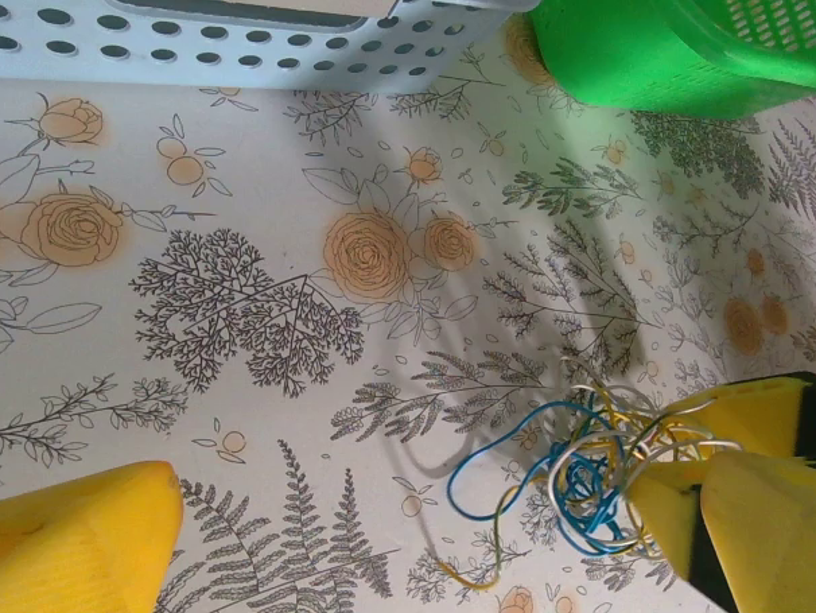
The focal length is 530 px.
(1) relative position of the green basket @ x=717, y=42 wrt fingertips in gripper coords
In meters, please. Roughly is fine. Use signs: + is right and down and forward.
Solution: 0.12, -0.07, 0.17
(2) If the gripper moves 0.06 meters in the direction it points, is it still short of the wallpaper, or not? (Y/N)
Solution: Y
(3) What's the left-right separation from the fingertips to the wallpaper (meters)? Roughly is fine. Use signs: + is right.
Solution: -0.05
